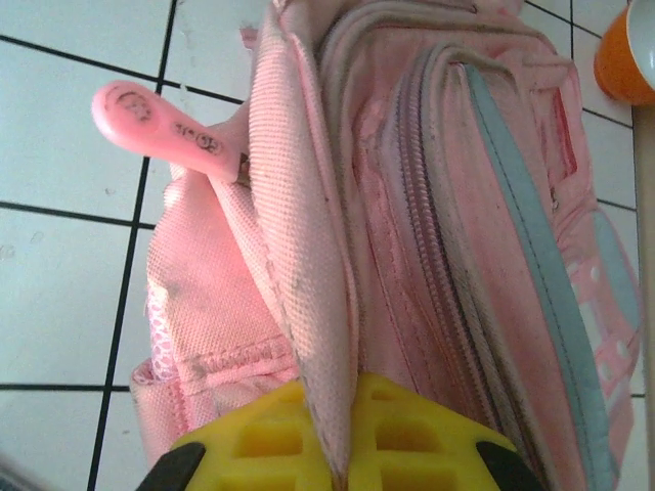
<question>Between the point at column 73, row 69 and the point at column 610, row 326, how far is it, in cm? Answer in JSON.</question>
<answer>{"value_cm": 41.2}</answer>
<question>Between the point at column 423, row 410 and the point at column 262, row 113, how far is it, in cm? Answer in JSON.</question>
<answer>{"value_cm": 6.6}</answer>
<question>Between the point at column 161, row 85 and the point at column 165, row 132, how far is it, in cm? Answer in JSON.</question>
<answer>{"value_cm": 22.2}</answer>
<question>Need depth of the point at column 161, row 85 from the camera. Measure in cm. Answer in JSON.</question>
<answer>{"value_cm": 27.0}</answer>
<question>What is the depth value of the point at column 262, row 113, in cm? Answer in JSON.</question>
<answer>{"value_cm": 8.3}</answer>
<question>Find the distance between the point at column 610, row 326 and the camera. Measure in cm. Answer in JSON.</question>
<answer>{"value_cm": 30.0}</answer>
